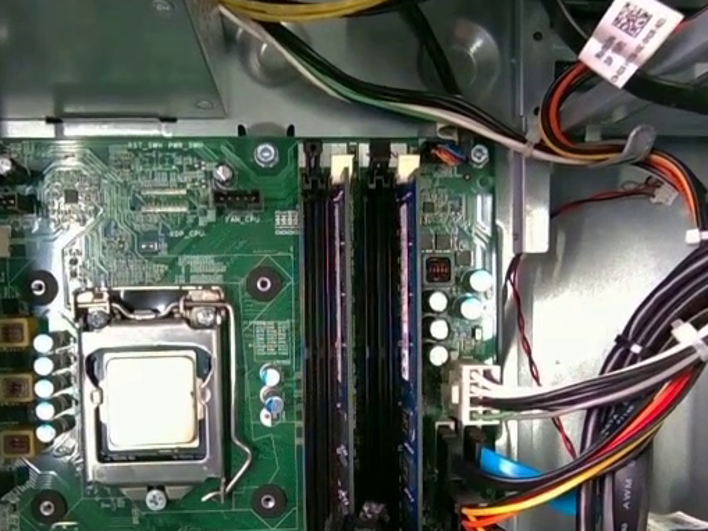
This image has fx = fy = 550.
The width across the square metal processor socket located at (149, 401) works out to 0.031 meters.
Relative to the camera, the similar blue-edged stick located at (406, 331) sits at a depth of 0.172 meters.
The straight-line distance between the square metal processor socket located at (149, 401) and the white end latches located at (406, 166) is 0.112 meters.
